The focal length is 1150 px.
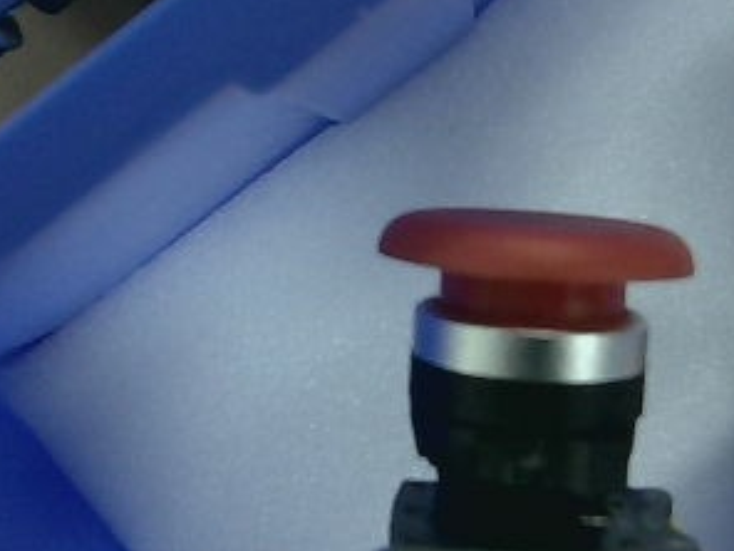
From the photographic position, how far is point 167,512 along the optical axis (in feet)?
0.813

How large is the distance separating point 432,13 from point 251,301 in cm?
9.9

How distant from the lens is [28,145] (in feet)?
0.385

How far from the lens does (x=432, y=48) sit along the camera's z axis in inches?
8.25

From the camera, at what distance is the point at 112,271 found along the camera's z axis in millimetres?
212

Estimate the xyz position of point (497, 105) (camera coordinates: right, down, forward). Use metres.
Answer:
(0.026, -0.035, 0.233)

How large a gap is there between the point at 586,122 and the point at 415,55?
4.8 cm

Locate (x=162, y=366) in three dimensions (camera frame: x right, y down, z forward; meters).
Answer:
(-0.043, 0.019, 0.245)

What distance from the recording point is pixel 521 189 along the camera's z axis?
0.235 meters

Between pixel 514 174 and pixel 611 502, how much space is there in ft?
0.355

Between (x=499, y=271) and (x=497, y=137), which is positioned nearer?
(x=499, y=271)

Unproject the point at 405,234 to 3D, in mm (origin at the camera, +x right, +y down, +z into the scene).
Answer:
(5, -5, 136)

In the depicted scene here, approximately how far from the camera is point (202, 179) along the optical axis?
17.2 centimetres

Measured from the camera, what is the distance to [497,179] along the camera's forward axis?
235mm

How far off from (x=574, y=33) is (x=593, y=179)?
3.0 cm

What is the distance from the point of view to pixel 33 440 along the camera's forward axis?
24.6 cm

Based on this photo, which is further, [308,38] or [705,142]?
[705,142]

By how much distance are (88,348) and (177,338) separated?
0.75 inches

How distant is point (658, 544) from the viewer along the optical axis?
136 millimetres

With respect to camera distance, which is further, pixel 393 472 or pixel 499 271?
pixel 393 472

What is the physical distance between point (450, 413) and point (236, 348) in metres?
0.115
